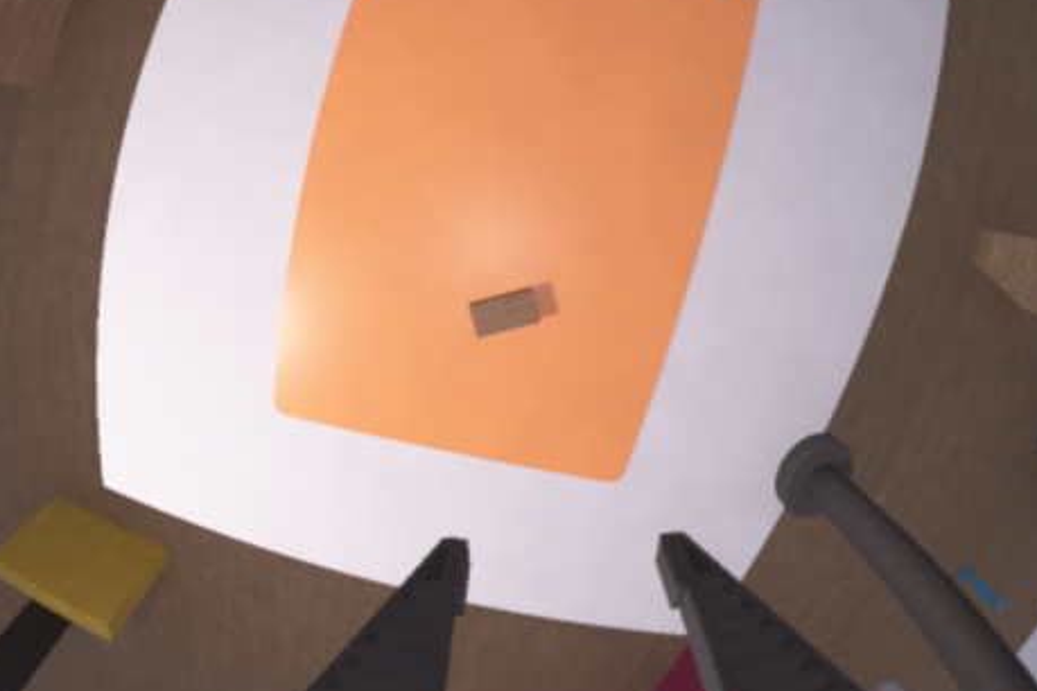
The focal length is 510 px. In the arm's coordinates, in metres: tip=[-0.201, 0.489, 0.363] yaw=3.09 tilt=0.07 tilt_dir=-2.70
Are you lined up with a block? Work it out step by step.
Block: at (504, 312)
Going straight down, the gripper lands at: (514, 326)
Gap right in the image ≈ -0.008 m
Gap up in the image ≈ 0.011 m
Image right, in the arm's axes = (cos(yaw), sin(yaw)) = (cos(3.09), sin(3.09)) = (-0.999, 0.052)
Image up, in the arm's axes = (-sin(yaw), cos(yaw)) = (-0.052, -0.999)
Move = gap right · image right + gap up · image up = -0.008 · (-0.999, 0.052) + 0.011 · (-0.052, -0.999) = (0.007, -0.011) m
Goal = tip + move = (-0.201, 0.489) + (0.007, -0.011) = (-0.194, 0.478) m
Length of the move = √(0.007² + (-0.011)²) = 0.013 m
Lined up (within 0.02 m)? 0.013 < 0.02, so yes
